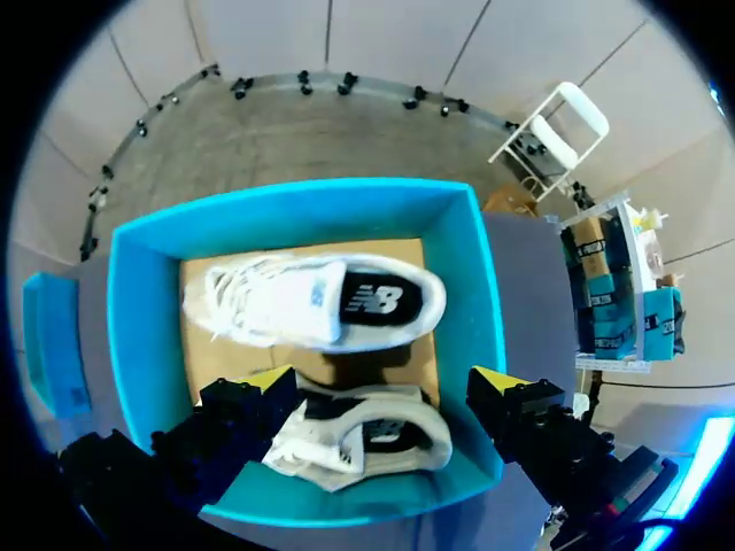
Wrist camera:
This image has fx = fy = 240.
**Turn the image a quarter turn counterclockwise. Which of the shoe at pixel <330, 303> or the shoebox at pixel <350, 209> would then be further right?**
The shoe.

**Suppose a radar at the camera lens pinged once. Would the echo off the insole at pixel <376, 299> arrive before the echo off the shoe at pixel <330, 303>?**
No.

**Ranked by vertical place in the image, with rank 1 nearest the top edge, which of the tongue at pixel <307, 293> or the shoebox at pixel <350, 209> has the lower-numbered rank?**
The shoebox.

